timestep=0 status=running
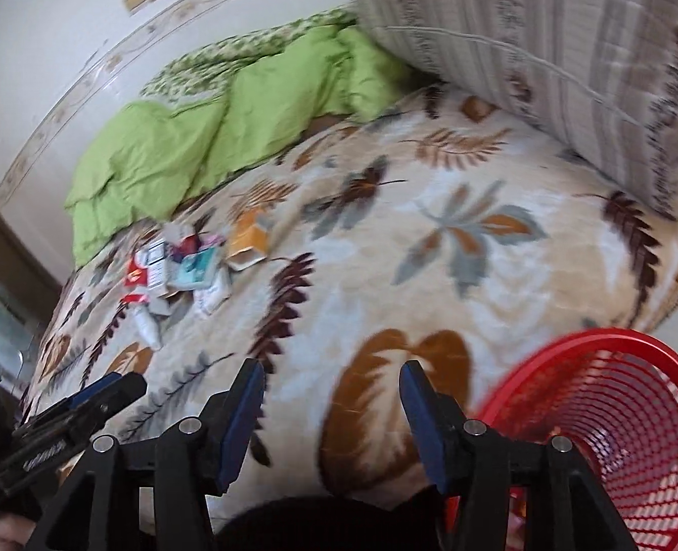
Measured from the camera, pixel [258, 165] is sixty-eight centimetres away.
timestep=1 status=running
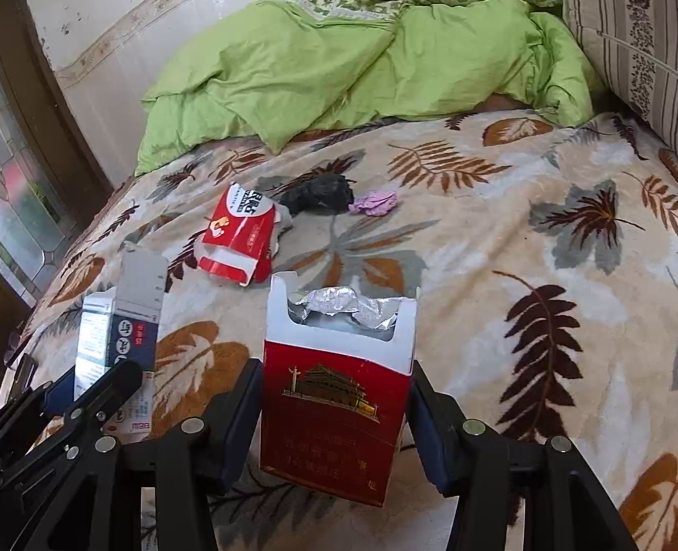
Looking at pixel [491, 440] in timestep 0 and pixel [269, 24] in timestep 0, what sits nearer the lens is pixel [491, 440] in timestep 0.
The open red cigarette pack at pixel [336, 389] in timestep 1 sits ten centimetres from the camera.
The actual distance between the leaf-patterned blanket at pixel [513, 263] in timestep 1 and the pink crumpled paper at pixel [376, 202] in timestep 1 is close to fifteen centimetres.
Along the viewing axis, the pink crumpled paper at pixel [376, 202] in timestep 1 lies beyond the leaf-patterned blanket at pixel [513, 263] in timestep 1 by eight centimetres.
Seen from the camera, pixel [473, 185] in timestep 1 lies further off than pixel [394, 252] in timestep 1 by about four centimetres.
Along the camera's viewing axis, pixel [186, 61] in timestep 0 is sixty-nine centimetres out.
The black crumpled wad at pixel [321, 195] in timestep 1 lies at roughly thirty-two centimetres from the camera.
